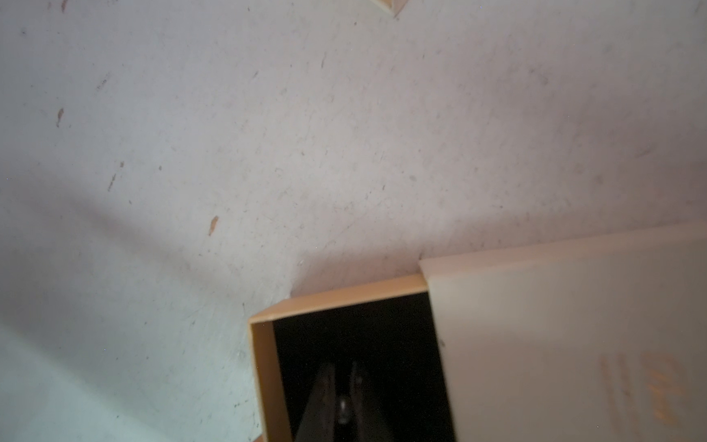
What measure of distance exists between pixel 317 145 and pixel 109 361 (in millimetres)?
149

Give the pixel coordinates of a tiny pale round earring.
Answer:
(343,406)

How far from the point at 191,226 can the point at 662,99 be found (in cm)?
19.6

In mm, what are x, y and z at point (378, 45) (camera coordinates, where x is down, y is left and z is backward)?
(-71, -11, -120)

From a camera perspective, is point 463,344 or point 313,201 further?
point 313,201

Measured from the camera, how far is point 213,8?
0.443ft

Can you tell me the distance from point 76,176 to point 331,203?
14.8cm

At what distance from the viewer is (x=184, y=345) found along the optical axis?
0.128 m

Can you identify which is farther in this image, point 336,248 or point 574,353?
point 336,248

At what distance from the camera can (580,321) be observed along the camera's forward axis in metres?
0.074

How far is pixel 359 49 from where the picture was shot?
121mm

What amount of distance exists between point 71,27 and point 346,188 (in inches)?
7.40

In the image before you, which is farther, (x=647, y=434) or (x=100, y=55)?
(x=100, y=55)

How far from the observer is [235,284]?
12.5 centimetres

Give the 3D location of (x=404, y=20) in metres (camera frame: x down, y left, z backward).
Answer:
(-0.080, -0.022, -0.119)

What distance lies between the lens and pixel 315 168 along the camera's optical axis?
0.121 metres

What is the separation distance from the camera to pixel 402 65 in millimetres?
118

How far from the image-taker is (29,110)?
154mm

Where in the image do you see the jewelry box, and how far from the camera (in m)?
(556, 338), 0.075 m
